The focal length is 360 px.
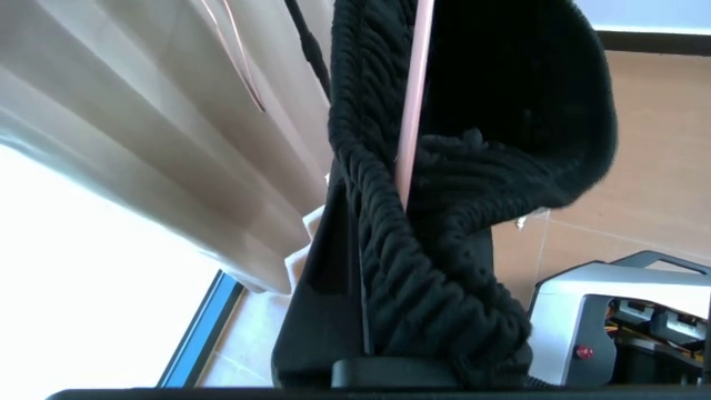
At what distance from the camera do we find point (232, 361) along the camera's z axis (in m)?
1.29

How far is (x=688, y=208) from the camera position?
111.5 centimetres

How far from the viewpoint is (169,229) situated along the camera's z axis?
0.76 m

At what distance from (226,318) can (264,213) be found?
0.52m

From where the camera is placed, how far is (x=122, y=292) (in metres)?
1.04

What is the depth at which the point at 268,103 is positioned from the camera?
1.02 m

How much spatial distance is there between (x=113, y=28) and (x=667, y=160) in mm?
1595

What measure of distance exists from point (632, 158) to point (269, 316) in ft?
4.60

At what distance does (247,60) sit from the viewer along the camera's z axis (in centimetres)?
93.2

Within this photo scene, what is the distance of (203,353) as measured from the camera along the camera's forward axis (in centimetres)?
129.4

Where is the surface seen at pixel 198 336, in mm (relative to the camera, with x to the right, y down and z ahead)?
(-555, 495, 1318)

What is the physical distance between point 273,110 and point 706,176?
4.496 feet

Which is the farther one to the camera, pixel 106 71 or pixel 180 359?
pixel 180 359

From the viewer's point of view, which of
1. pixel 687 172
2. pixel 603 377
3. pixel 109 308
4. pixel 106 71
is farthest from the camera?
pixel 687 172

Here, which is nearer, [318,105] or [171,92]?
[171,92]

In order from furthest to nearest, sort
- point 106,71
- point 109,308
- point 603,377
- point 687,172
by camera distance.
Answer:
point 687,172
point 109,308
point 603,377
point 106,71

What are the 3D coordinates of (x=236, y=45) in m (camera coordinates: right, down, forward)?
(-0.276, -0.375, 0.873)

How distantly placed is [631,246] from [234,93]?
1.25 meters

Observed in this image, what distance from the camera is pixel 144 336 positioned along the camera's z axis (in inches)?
45.81

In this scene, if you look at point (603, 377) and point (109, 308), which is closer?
point (603, 377)

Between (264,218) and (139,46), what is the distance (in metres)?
0.57

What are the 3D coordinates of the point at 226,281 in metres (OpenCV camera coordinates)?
(-0.478, 0.313, 1.394)

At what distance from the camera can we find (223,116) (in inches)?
36.59
